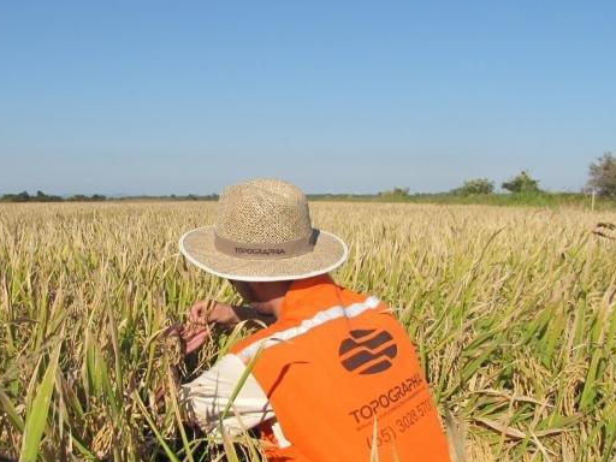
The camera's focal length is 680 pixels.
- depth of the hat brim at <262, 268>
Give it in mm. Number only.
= 1436
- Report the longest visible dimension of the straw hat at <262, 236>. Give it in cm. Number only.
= 35.2
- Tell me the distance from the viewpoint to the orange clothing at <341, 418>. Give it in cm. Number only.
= 121.3
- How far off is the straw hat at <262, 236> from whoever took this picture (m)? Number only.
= 1.462
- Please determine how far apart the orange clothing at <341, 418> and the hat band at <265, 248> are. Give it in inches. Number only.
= 16.5
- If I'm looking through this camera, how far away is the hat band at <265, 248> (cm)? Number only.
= 145.5
